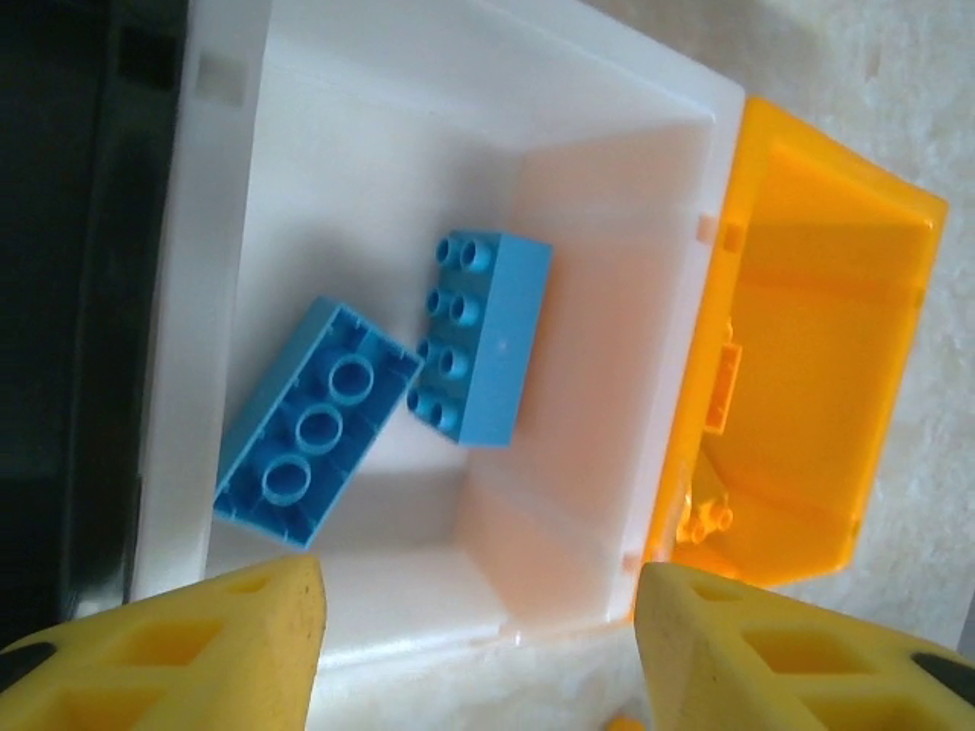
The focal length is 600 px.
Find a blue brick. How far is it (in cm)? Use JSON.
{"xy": [293, 450], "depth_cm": 16.4}
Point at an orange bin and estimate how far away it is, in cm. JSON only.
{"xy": [827, 242], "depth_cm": 22.5}
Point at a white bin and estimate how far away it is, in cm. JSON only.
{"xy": [384, 125], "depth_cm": 17.5}
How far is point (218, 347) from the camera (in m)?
0.096
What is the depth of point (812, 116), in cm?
28.1
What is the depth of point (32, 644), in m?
0.064
